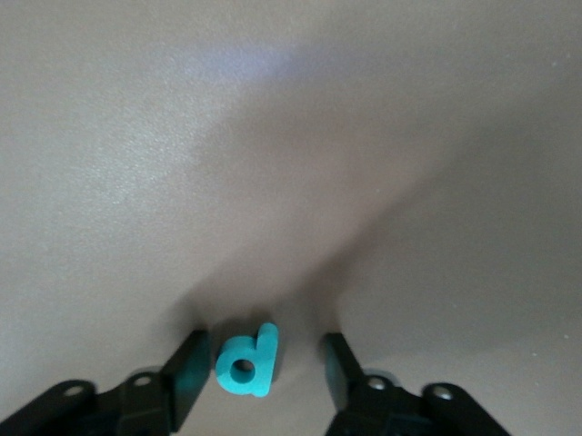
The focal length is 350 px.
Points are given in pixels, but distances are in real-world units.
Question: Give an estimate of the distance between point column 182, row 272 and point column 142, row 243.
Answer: Estimated: 20mm.

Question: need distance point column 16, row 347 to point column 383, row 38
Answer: Estimated: 199mm.

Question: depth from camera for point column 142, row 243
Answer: It's roughly 142mm from the lens.

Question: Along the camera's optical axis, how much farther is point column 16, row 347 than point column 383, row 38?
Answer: About 34mm.

